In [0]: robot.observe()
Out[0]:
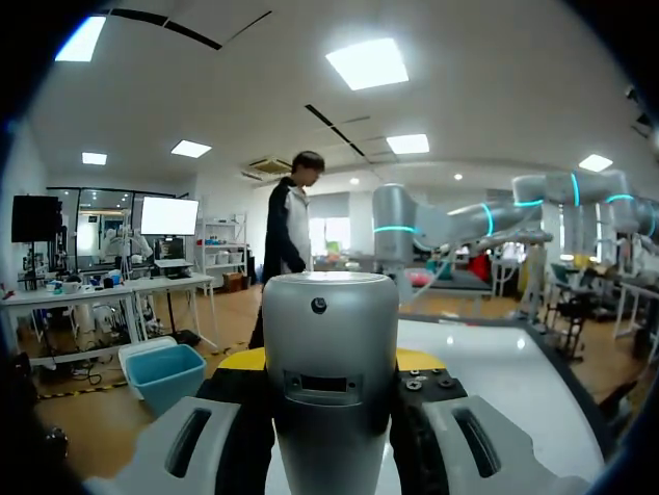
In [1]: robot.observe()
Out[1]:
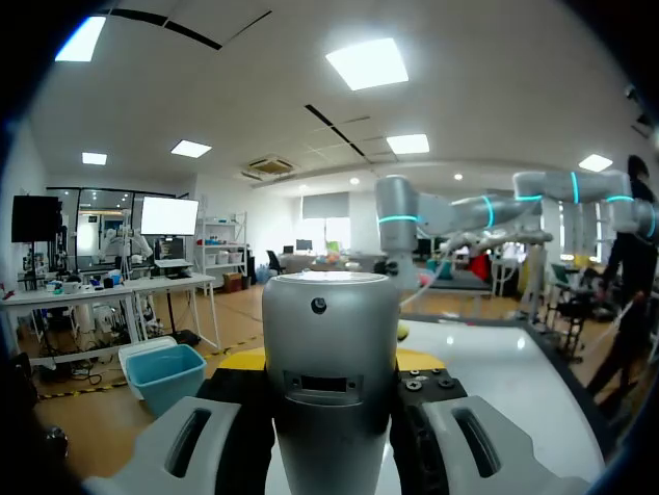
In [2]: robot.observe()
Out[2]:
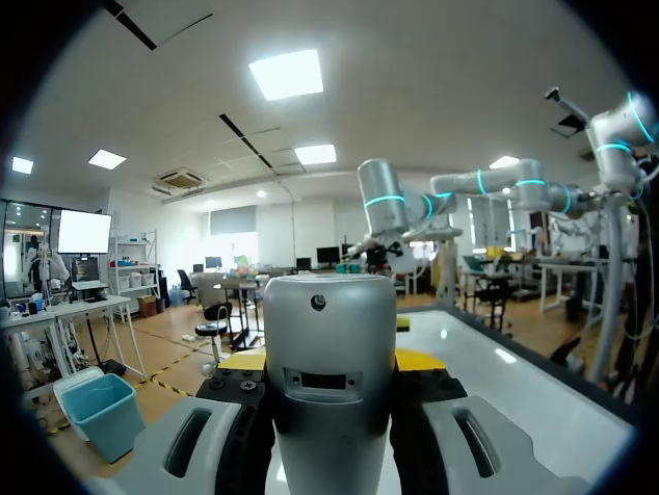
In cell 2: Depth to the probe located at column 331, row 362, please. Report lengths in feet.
0.2
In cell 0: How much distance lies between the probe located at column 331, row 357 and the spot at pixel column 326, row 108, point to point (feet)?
9.0
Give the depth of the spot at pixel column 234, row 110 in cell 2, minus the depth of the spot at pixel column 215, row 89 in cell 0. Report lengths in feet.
0.9
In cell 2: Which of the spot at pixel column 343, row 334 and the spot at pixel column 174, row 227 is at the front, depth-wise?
spot at pixel column 343, row 334
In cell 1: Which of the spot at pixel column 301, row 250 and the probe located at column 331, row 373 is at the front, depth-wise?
probe located at column 331, row 373
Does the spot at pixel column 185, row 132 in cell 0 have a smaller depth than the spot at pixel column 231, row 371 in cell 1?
no
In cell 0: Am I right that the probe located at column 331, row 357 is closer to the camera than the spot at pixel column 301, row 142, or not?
yes
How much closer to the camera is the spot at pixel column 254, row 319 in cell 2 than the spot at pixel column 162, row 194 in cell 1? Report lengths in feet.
3.5
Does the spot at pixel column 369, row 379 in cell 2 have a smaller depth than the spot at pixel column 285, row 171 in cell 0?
yes
